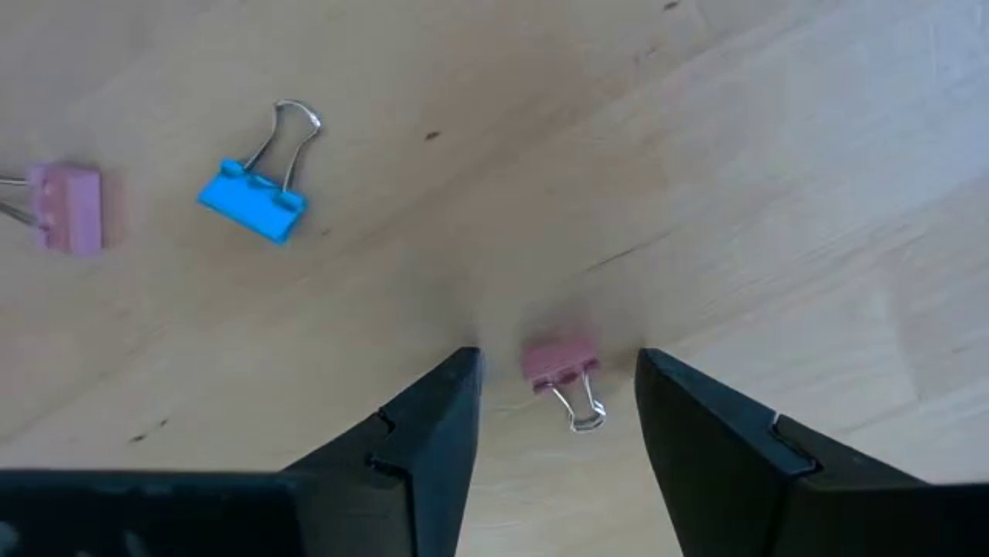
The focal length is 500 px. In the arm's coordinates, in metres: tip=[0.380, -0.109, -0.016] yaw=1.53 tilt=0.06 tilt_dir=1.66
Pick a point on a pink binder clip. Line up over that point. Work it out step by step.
Pink binder clip: at (561, 362)
Going straight down, the gripper lands at: (545, 371)
Offset right in the image ≈ 0.003 m
Offset up in the image ≈ 0.004 m
Image right, in the arm's axes = (cos(yaw), sin(yaw)) = (cos(1.53), sin(1.53)) = (0.041, 0.999)
Image up, in the arm's axes = (-sin(yaw), cos(yaw)) = (-0.999, 0.041)
Move = offset right · image right + offset up · image up = 0.003 · (0.041, 0.999) + 0.004 · (-0.999, 0.041) = (-0.004, 0.003) m
Goal = tip + move = (0.380, -0.109) + (-0.004, 0.003) = (0.376, -0.106) m
Distance to move = √((-0.004)² + 0.003²) = 0.005 m
Lined up already (within 0.02 m)? 0.005 < 0.02, so yes
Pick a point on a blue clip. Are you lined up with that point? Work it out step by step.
Blue clip: at (258, 203)
Going straight down, the gripper lands at: (545, 371)
Offset right in the image ≈ -0.052 m
Offset up in the image ≈ 0.039 m
Image right, in the arm's axes = (cos(yaw), sin(yaw)) = (cos(1.53), sin(1.53)) = (0.041, 0.999)
Image up, in the arm's axes = (-sin(yaw), cos(yaw)) = (-0.999, 0.041)
Move = offset right · image right + offset up · image up = -0.052 · (0.041, 0.999) + 0.039 · (-0.999, 0.041) = (-0.041, -0.050) m
Goal = tip + move = (0.380, -0.109) + (-0.041, -0.050) = (0.339, -0.159) m
Distance to move = √((-0.041)² + (-0.050)²) = 0.065 m
Lined up (within 0.02 m)? 0.065 ≥ 0.02, so no
